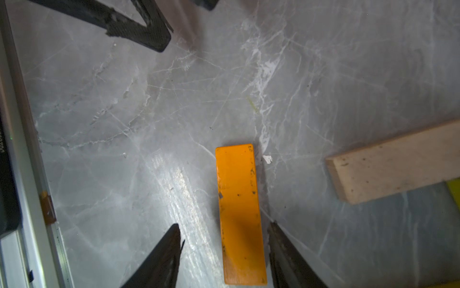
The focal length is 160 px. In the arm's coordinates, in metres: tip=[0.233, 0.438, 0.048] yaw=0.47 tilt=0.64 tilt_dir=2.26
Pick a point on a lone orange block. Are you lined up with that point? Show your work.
Lone orange block: pixel (237, 199)
Going straight down, the gripper lands at: (230, 223)
Error right in the picture ≈ 0.005 m
Error up in the picture ≈ 0.015 m
Picture right, in the arm's axes = (cos(yaw), sin(yaw)) = (cos(0.47), sin(0.47)) = (0.892, 0.453)
Picture up, in the arm's axes = (-sin(yaw), cos(yaw)) = (-0.453, 0.892)
Move = error right · picture right + error up · picture up = 0.005 · (0.892, 0.453) + 0.015 · (-0.453, 0.892) = (-0.002, 0.016) m
Target = tip + move = (0.233, 0.438) + (-0.002, 0.016) = (0.231, 0.454) m
Length of the move = √((-0.002)² + 0.016²) = 0.016 m
Lined up (within 0.02 m)? 0.016 < 0.02, so yes
